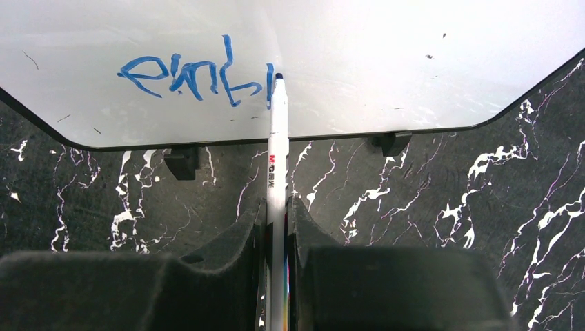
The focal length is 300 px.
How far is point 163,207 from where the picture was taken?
23.4 centimetres

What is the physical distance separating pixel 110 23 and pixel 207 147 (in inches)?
4.94

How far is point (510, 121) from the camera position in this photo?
27.0 centimetres

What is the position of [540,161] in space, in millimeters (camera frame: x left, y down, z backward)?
(-240, -7, -286)

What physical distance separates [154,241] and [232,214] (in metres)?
0.065

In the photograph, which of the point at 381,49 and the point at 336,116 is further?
the point at 336,116

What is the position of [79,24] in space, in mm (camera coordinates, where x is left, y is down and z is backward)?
(78, -53, -109)

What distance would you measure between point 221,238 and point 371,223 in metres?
0.202

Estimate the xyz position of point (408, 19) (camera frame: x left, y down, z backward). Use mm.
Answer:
(-47, -61, -121)

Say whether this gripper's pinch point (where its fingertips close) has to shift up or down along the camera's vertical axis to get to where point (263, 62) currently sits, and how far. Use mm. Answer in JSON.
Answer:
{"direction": "up", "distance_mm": 66}

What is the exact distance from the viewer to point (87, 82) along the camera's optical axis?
5.41 inches

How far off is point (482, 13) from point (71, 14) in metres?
0.158

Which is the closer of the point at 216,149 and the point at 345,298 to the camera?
the point at 345,298

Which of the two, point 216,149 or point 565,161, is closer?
point 216,149

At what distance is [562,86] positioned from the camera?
271 mm

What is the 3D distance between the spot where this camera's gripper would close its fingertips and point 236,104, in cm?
6.1

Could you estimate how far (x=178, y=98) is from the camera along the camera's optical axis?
0.511 feet

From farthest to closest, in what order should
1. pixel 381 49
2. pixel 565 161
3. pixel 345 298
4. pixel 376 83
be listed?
pixel 565 161 > pixel 376 83 > pixel 381 49 > pixel 345 298

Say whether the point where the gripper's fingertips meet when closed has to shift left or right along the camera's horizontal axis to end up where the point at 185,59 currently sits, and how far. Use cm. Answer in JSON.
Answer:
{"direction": "left", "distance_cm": 3.9}

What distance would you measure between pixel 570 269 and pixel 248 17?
0.420 metres

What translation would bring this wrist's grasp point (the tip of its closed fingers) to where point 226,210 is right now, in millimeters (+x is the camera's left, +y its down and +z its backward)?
(46, 17, -94)

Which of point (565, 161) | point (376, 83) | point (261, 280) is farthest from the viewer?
point (565, 161)

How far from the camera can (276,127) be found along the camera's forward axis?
14.2 centimetres

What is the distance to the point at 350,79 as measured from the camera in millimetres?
156

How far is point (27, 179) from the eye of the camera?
21.2cm

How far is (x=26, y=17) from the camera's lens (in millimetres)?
104

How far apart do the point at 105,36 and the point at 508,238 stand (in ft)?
1.205
